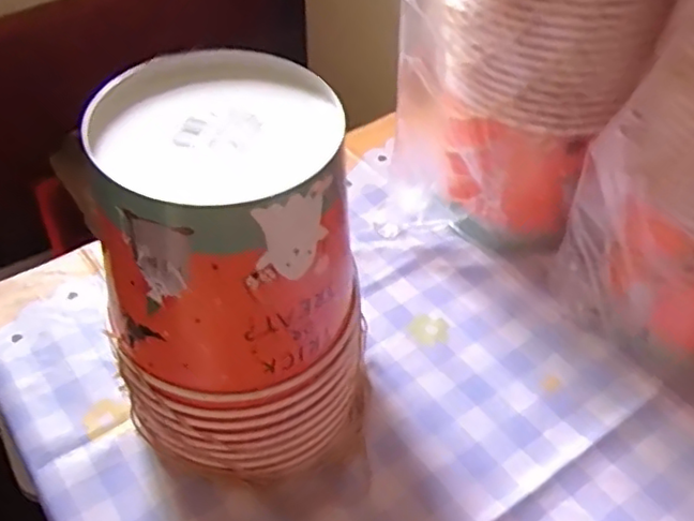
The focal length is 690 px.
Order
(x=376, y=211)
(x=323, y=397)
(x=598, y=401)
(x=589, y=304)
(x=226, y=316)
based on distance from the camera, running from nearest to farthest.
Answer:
1. (x=226, y=316)
2. (x=323, y=397)
3. (x=598, y=401)
4. (x=589, y=304)
5. (x=376, y=211)

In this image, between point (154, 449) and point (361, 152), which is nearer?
point (154, 449)

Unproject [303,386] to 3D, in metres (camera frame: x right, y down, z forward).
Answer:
(-0.027, 0.077, 0.416)

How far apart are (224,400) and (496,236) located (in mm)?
311

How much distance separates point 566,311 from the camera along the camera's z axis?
573 mm

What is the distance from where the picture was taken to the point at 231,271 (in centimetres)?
33.6

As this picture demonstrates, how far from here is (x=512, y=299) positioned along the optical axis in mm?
577

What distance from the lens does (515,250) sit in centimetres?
62.2

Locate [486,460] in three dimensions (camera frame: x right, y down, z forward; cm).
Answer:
(9.4, 13.5, 47.0)

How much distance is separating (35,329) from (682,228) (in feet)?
1.554

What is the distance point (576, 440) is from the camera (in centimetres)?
48.4

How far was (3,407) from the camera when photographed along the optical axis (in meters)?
0.482

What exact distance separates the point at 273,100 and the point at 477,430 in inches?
10.52

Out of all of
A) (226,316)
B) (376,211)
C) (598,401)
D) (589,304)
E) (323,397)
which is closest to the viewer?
(226,316)

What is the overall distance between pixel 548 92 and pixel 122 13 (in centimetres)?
71.2

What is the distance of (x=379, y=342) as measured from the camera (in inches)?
21.38

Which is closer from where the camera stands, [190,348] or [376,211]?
[190,348]

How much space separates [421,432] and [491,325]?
11.7 cm

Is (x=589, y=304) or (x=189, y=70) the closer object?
(x=189, y=70)

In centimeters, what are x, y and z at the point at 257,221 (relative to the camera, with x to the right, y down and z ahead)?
(-4.2, -1.8, 32.2)

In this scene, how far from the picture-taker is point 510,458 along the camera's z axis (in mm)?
472

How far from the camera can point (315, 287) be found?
14.78 inches

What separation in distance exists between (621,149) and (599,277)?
11.9cm
